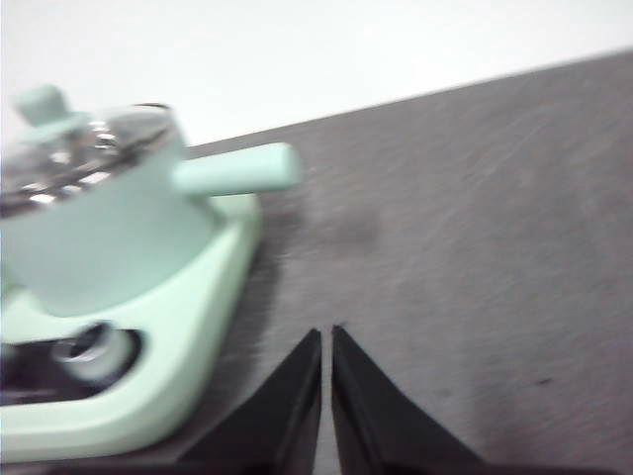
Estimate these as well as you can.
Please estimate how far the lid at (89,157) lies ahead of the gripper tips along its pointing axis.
178 mm
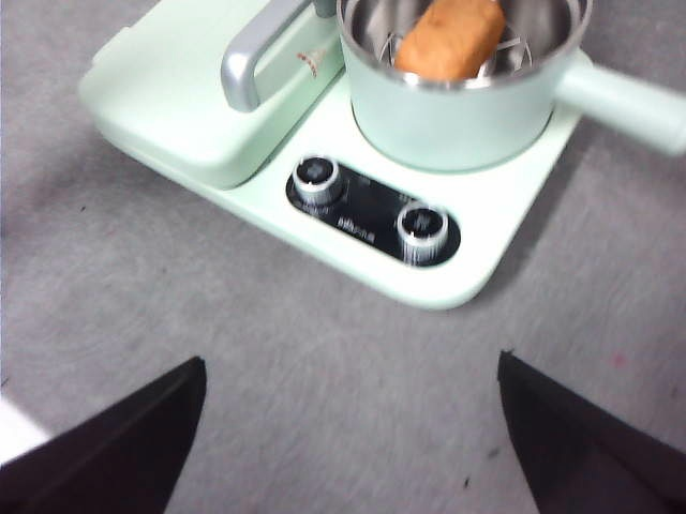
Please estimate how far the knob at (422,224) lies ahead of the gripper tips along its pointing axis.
196 mm
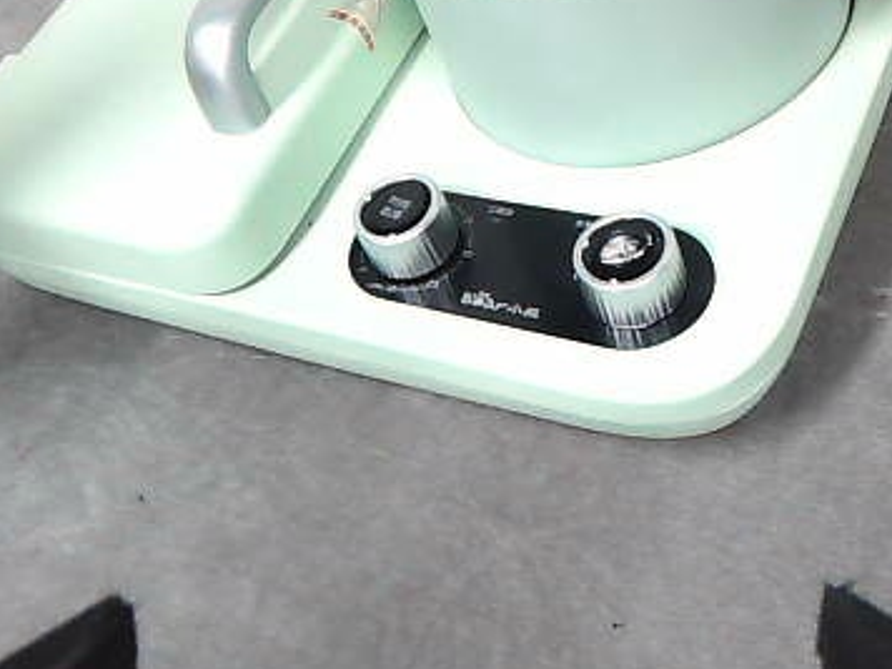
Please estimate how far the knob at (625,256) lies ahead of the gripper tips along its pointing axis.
238 mm
